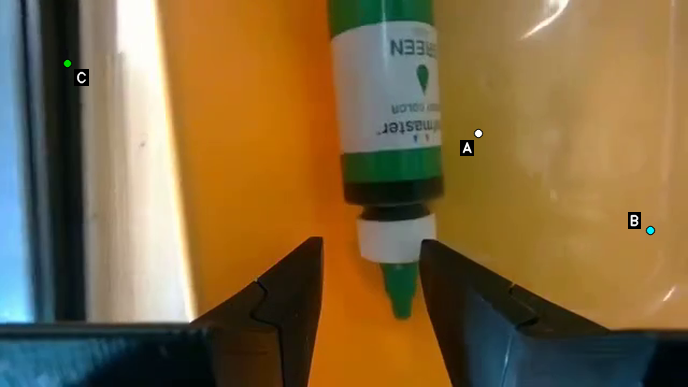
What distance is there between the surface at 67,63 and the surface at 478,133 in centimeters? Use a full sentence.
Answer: distance from the surface at 67,63 to the surface at 478,133 is roughly 21 cm
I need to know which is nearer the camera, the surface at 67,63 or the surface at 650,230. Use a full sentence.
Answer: Looking at the surface at 67,63 and the surface at 650,230, the camera sits closer to the surface at 650,230.
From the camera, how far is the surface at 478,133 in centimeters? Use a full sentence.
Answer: Along the camera's viewing axis, the surface at 478,133 is 13 cm out.
